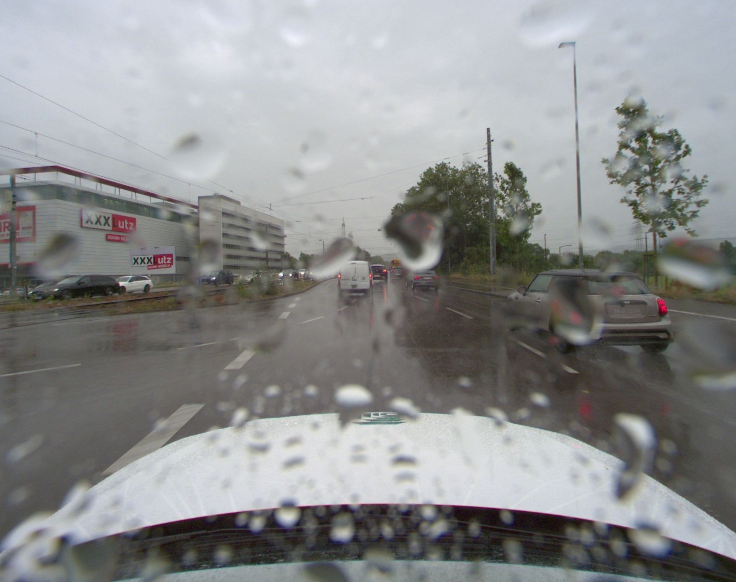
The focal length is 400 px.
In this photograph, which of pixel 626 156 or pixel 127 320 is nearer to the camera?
pixel 127 320

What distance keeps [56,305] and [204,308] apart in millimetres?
9791

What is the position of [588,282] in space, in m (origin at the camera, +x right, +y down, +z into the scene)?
(3.46, -0.14, 6.31)

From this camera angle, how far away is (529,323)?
8.35 m

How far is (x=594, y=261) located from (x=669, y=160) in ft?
24.7

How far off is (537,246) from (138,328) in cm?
4182

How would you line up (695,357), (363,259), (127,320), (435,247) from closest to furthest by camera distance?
(695,357)
(127,320)
(363,259)
(435,247)

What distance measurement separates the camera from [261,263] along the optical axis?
19511 millimetres

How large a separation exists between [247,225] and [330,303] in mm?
5123

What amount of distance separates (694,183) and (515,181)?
13.9 metres

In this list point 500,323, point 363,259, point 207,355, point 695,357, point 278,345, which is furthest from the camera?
point 363,259

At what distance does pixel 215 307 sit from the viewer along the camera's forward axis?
15876 mm

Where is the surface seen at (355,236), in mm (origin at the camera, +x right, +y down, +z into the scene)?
(-593, -2522, 18567)

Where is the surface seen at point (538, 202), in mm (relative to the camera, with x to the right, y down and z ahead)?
(11857, -6042, 27363)

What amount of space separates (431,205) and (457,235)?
6.50m

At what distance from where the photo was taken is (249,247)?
1650 centimetres

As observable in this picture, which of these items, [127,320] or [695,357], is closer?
[695,357]

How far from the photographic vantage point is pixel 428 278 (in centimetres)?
2372

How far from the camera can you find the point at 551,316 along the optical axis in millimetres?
7180

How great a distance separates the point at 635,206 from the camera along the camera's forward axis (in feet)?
52.4

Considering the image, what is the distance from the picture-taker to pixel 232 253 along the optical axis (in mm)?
16279

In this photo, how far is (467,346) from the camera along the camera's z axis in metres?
7.52

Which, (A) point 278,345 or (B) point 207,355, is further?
(B) point 207,355
